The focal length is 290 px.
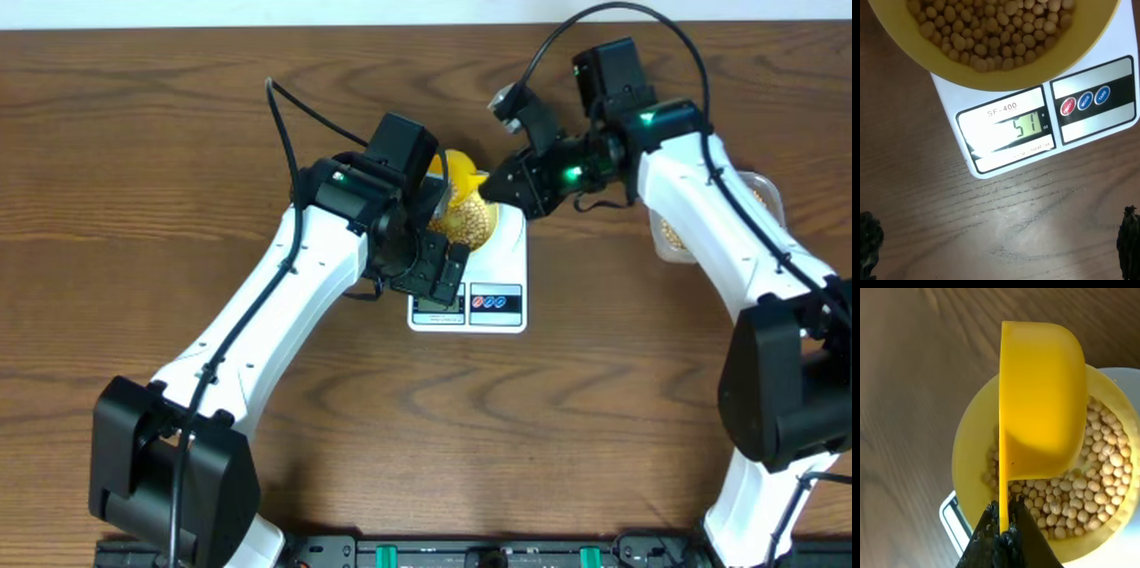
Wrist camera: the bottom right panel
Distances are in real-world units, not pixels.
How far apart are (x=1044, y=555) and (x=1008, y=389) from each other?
0.06 m

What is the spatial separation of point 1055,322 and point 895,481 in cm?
25.0

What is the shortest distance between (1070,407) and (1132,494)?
8.3 cm

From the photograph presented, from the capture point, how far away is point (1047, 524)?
185mm

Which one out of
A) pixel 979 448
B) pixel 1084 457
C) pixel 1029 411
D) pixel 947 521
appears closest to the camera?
pixel 1029 411

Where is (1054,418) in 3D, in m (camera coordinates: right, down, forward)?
(0.019, -0.003, 0.101)

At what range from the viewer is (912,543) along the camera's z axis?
31.0 cm

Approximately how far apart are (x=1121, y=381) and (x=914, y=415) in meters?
0.24

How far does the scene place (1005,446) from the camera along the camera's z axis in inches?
3.87

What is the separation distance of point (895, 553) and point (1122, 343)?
1.024 feet

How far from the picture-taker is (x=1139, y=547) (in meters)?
0.17

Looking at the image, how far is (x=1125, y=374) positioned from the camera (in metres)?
0.19

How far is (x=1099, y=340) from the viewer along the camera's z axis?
0.806ft

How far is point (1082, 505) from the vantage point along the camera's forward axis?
17.9 centimetres

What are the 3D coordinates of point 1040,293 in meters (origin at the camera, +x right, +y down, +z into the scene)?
(0.040, -0.133, 0.285)

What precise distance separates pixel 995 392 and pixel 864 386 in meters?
0.29

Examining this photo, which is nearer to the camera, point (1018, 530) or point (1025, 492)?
point (1018, 530)

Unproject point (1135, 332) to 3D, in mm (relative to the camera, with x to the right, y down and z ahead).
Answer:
(108, -77, 232)

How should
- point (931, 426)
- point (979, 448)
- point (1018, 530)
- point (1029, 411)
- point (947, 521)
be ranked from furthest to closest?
point (931, 426), point (947, 521), point (979, 448), point (1029, 411), point (1018, 530)

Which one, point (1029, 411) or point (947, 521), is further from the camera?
point (947, 521)

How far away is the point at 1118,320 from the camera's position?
9.46 inches

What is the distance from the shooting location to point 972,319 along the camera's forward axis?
0.33 metres

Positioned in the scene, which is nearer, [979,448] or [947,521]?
[979,448]
